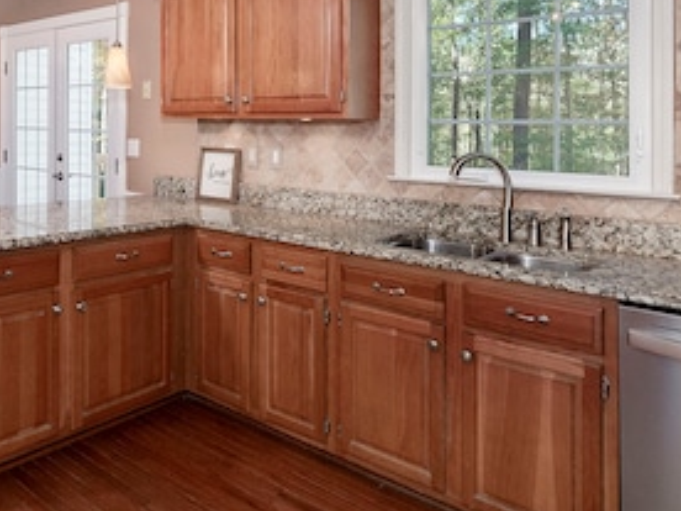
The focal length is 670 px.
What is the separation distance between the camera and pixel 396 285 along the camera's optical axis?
2.62m

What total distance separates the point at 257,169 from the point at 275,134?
0.76 ft

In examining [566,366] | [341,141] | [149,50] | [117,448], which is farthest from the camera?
[149,50]

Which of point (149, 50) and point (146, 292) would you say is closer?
point (146, 292)

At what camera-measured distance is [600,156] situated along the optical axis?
294 centimetres

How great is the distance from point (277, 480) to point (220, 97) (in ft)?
6.09

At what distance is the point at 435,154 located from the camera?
10.8ft

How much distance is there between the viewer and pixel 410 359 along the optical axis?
2633 mm

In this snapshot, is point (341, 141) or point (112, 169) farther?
point (112, 169)

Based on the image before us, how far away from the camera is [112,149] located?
4.49 m

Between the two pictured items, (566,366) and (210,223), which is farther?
(210,223)

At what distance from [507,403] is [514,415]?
0.04 meters

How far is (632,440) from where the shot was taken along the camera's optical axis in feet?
7.45

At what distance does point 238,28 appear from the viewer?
3.31 m

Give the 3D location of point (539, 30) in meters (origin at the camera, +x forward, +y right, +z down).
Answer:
(3.01, 0.81, -0.97)

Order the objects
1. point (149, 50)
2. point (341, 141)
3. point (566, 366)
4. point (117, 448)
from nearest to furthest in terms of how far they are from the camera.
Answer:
point (566, 366) < point (117, 448) < point (341, 141) < point (149, 50)

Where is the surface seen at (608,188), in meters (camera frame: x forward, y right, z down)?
(2.87, 0.98, -0.28)

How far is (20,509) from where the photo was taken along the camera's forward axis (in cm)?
234

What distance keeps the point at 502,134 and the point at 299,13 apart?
107 centimetres

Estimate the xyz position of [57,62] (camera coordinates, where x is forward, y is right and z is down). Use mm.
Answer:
(4787, -2206, -1501)

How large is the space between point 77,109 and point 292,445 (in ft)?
10.1

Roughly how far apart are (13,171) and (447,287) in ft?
14.1

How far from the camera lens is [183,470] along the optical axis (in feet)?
9.02
